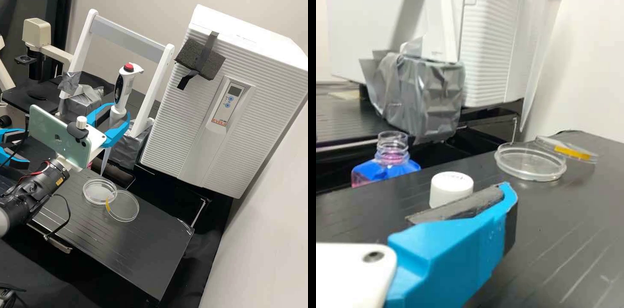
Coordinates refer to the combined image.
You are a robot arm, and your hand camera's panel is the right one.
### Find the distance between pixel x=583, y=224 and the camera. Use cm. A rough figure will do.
26 centimetres

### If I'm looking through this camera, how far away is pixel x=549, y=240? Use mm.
232 millimetres

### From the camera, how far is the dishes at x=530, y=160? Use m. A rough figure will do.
0.39 metres

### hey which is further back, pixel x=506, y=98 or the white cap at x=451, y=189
Pixel x=506, y=98

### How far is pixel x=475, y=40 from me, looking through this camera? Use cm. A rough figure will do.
46 centimetres

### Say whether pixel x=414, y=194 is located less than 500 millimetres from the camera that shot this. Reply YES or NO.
YES

